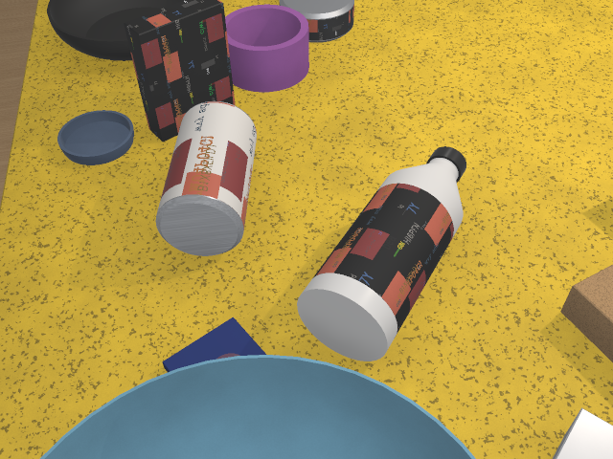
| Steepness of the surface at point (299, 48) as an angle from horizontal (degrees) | 90° |
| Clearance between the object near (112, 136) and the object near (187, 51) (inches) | 0.5 inches |
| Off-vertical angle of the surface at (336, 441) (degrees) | 25° |
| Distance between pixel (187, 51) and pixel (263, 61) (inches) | 3.7 inches |
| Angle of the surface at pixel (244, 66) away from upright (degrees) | 0° |
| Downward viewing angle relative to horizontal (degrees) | 47° |
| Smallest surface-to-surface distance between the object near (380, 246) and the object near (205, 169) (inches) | 2.8 inches |
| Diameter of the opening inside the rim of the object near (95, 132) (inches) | 2.5 inches |
